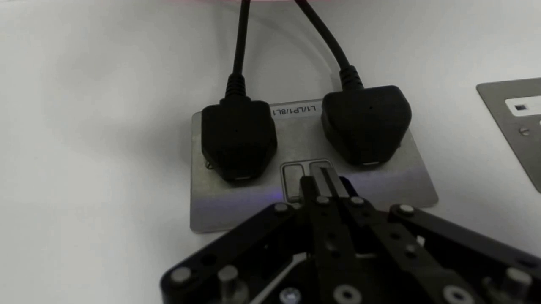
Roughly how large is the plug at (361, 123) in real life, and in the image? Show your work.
Physical size ≈ 5.0 cm
Edges: (321, 118), (407, 129)
Apparent size = √((407 - 321)² + (129 - 118)²) = 87 px
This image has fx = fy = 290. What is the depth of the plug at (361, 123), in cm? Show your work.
Depth = focal length · physical size / apparent size = 290 · 5.0 / 87 = 16.7 cm
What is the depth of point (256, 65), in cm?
23.0
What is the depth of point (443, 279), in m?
0.075
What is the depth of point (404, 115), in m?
0.169
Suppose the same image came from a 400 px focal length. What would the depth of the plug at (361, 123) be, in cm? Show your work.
Depth = focal length · physical size / apparent size = 400 · 5.0 / 87 = 23.0 cm
